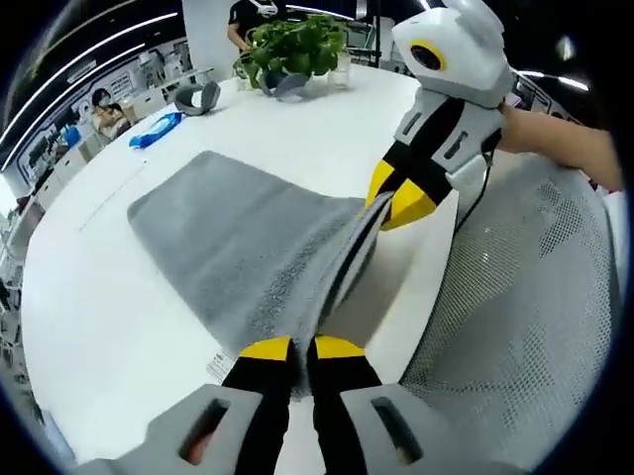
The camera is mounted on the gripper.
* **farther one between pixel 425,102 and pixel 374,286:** pixel 374,286
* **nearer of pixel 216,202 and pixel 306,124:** pixel 216,202
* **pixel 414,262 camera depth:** 21 cm
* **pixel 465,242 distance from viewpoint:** 21 cm
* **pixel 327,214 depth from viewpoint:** 23 cm
